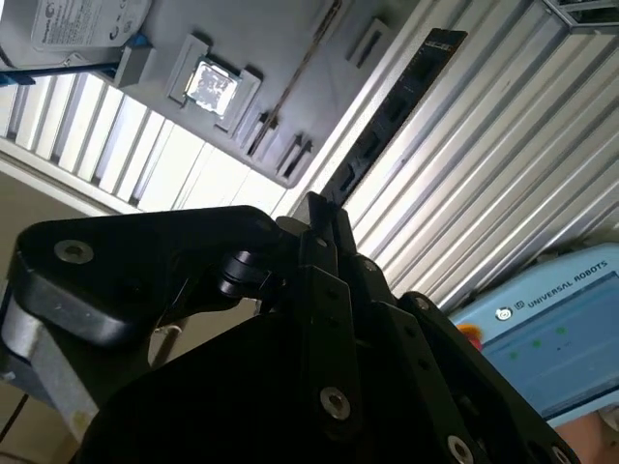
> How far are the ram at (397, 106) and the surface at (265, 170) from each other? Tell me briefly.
About 8.8 inches.
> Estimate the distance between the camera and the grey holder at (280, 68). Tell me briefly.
Close to 12.2 inches.
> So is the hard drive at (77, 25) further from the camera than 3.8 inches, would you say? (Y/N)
Y
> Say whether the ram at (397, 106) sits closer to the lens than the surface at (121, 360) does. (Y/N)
N
